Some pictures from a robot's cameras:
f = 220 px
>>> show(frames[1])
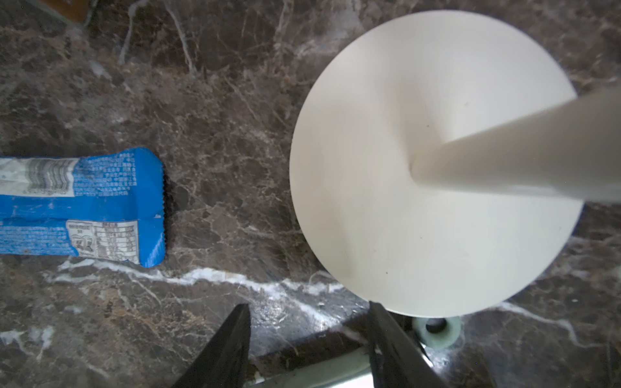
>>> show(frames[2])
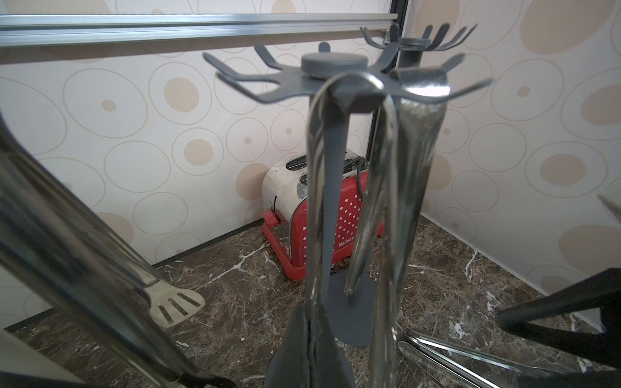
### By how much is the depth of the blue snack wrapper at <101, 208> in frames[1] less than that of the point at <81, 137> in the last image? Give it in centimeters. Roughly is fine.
24 cm.

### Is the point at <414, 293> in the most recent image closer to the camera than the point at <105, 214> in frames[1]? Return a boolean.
False

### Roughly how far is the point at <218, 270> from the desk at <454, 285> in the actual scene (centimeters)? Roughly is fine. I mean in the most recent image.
51 cm.

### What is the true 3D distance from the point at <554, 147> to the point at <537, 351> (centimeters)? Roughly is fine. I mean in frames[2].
34 cm.

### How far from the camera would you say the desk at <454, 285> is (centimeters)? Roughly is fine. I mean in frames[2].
46 cm.

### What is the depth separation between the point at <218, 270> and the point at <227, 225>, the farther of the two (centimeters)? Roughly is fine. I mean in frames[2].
11 cm.

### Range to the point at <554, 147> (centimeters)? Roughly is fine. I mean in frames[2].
41 cm.

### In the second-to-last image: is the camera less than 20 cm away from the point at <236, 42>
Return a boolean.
True

